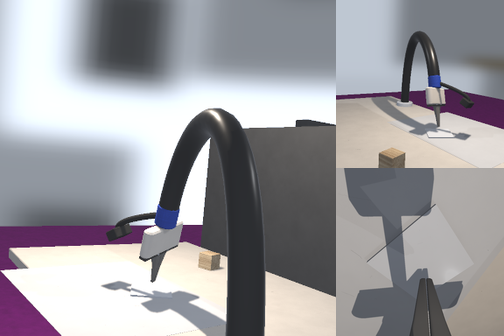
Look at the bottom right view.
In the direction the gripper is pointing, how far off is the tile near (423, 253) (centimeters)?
roughly 2.4 centimeters

